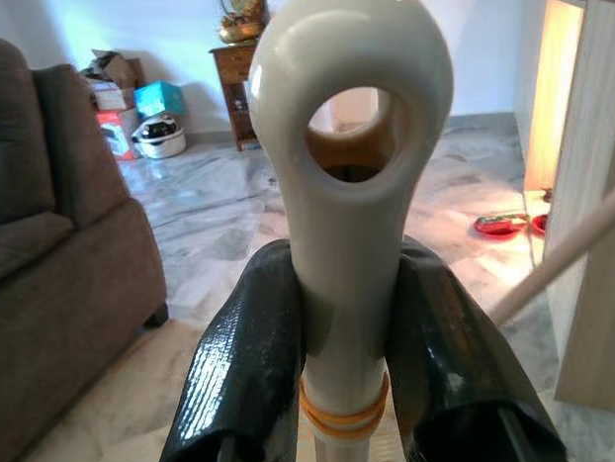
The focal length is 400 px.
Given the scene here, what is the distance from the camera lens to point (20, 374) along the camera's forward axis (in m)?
0.860

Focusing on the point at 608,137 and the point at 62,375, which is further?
the point at 62,375

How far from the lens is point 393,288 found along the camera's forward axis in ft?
0.254

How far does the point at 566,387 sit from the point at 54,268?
1144 mm

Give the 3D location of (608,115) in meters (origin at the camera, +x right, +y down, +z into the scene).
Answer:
(0.480, -0.185, 0.633)

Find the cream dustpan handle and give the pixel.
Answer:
(349,189)

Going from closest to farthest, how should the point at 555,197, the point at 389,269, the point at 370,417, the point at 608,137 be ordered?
the point at 389,269, the point at 370,417, the point at 608,137, the point at 555,197

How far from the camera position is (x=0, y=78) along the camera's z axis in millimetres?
826

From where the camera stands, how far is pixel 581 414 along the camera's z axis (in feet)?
2.775

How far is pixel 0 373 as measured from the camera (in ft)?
2.712

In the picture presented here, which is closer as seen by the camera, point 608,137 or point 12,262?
point 608,137

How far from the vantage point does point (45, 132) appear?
91.3 centimetres

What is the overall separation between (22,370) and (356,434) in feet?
3.301

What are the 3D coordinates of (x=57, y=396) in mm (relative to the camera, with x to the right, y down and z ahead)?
(-585, 387, 947)

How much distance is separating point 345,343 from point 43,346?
1.031 m

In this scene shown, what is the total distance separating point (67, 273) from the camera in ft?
3.035

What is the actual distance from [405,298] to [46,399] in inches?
43.71

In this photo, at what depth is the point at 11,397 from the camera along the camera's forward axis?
33.43 inches
